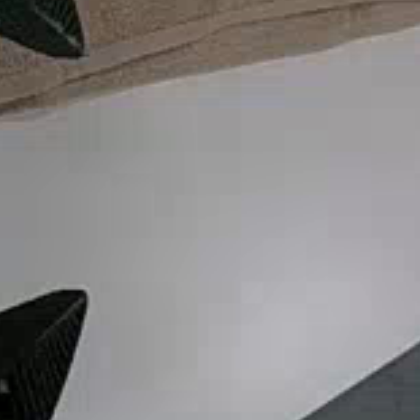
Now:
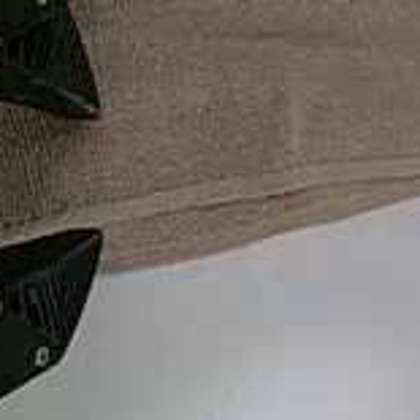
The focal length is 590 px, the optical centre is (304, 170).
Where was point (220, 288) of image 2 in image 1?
[199, 82]
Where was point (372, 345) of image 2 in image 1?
[334, 142]
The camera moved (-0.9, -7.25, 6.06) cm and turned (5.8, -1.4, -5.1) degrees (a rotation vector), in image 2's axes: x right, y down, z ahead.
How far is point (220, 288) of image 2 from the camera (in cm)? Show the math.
Same point in image 1: (199, 82)
Lens distortion: small
Without the rotation = (199, 82) rotated by (-5.8, 1.4, 5.1) degrees = (220, 134)
Shift in y = 134 - 288 = -154 px
Pixels from centre = 134 - 170 = -36 px
Depth = (focal length * move down - pixels from centre * move ahead) / shift = (590 * (-7.25) - (-36) * 6.06) / (-154) = (-4277.5 - (-218.16)) / (-154) = -4059.34 / (-154) = 26.4 cm
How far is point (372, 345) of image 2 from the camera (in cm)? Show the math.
Same point in image 1: (334, 142)
Lens distortion: small
Without the rotation = (334, 142) rotated by (-5.8, 1.4, 5.1) degrees = (348, 205)
Shift in y = 205 - 345 = -140 px
Pixels from centre = 205 - 170 = 35 px
Depth = (focal length * move down - pixels from centre * move ahead) / shift = (590 * (-7.25) - 35 * 6.06) / (-140) = (-4277.5 - 212.1) / (-140) = -4489.6 / (-140) = 32.1 cm
